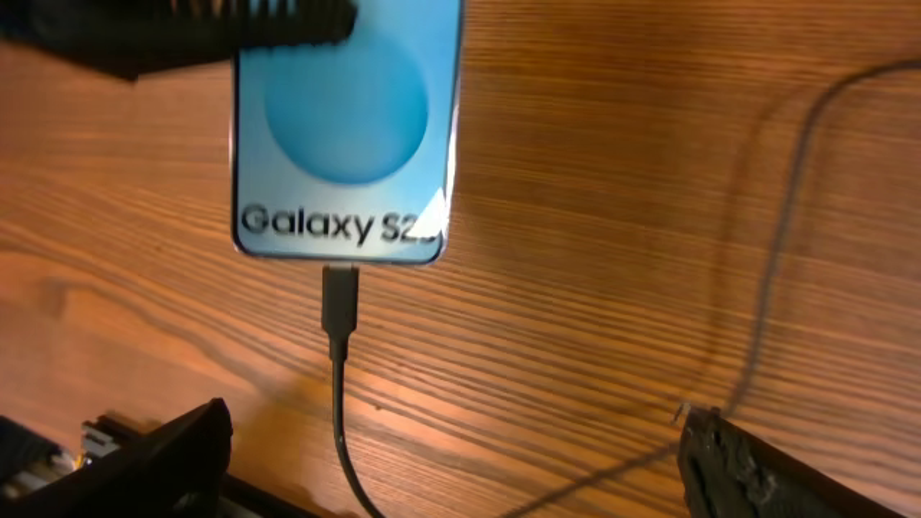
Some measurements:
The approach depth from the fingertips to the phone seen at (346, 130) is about 8 cm.
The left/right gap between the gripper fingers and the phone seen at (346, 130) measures 3 cm to the left.
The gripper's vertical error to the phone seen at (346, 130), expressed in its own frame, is 5 cm up.
